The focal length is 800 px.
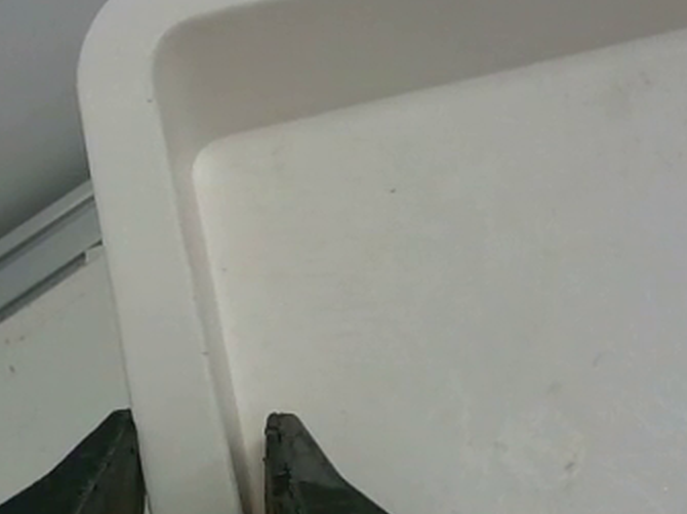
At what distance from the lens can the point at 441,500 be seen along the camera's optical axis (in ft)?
0.540

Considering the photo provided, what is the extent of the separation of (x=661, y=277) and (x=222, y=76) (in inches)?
4.01

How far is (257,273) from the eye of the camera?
0.179m

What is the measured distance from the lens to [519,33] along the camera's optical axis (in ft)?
0.602

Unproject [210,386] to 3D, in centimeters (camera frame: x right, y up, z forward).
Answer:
(-2.3, -2.2, 13.5)

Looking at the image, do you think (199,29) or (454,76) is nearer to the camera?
(199,29)

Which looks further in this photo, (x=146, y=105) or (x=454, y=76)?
(x=454, y=76)

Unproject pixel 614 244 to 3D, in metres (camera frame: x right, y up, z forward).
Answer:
(0.057, 0.002, 0.182)

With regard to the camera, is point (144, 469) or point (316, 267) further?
point (316, 267)

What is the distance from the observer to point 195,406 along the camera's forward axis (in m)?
0.133

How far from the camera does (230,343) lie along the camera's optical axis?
0.174 meters

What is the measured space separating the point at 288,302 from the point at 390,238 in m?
0.027

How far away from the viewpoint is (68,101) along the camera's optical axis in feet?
1.435

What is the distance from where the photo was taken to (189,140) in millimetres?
181

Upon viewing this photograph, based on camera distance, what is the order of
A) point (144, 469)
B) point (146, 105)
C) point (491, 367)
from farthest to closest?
point (491, 367) → point (146, 105) → point (144, 469)

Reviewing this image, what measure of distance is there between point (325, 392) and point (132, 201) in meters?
0.059

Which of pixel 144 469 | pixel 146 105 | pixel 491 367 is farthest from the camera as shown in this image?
pixel 491 367

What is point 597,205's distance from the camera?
0.605 feet

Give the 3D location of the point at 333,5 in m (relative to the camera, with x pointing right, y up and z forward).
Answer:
(-0.003, 0.048, 0.161)

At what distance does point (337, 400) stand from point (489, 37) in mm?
84

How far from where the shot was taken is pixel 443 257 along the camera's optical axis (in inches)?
7.10

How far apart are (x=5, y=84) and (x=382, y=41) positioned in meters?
0.294

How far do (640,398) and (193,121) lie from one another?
4.37 inches
